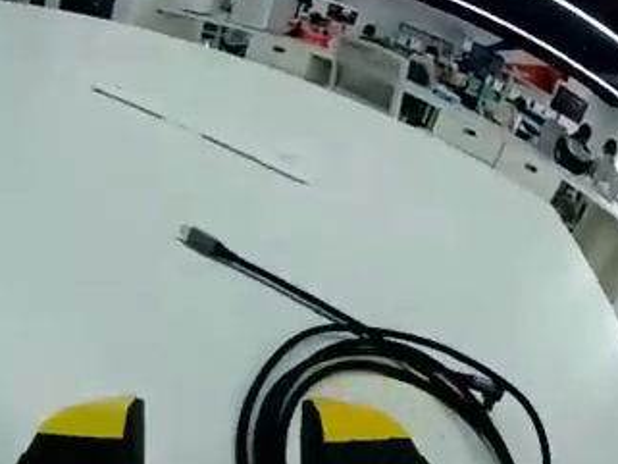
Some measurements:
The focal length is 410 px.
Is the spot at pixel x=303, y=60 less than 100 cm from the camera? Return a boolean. False
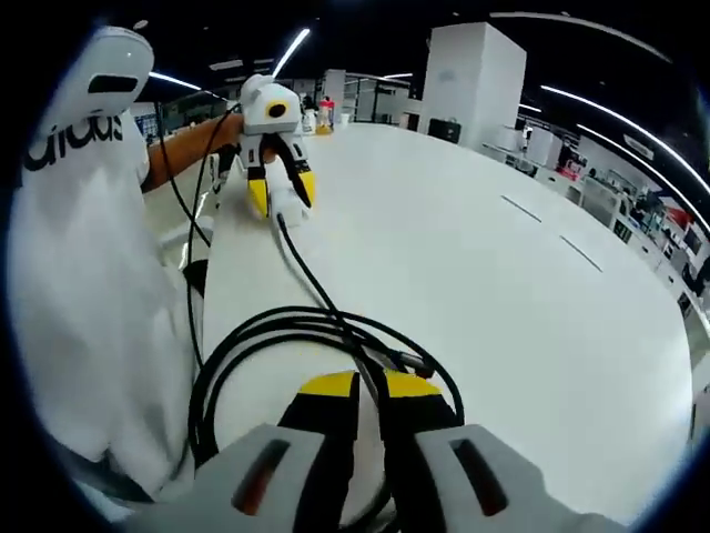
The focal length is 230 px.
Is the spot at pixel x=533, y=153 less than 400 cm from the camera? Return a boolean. True
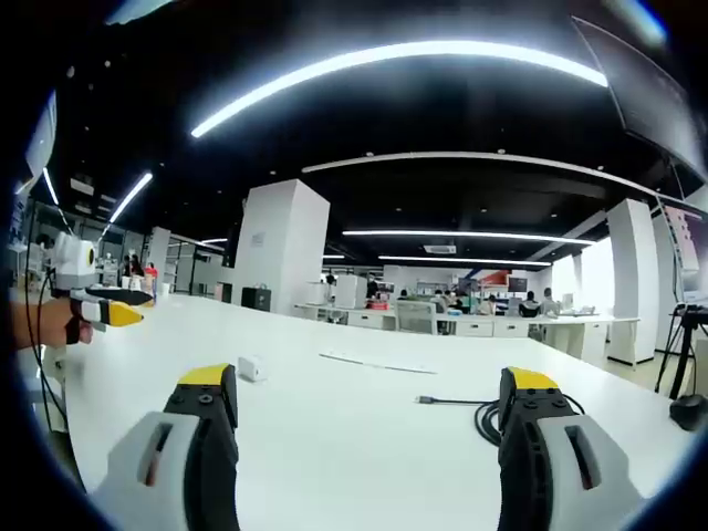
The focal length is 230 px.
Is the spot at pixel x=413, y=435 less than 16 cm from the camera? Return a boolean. False
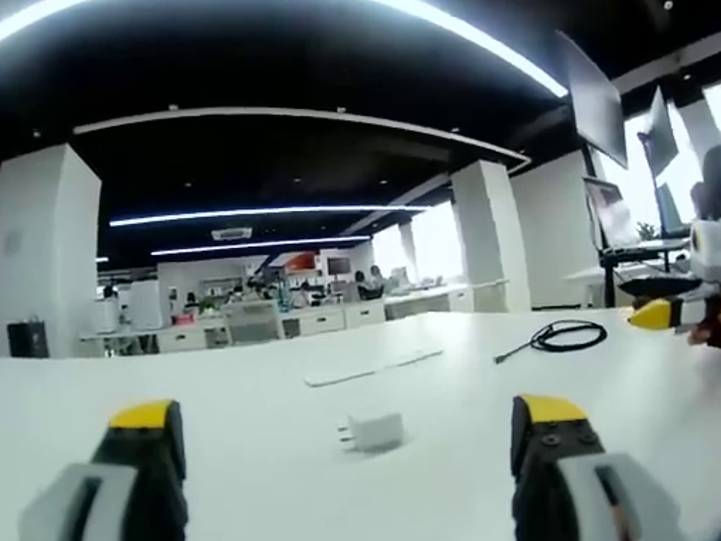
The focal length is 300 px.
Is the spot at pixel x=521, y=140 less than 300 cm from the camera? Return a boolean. False
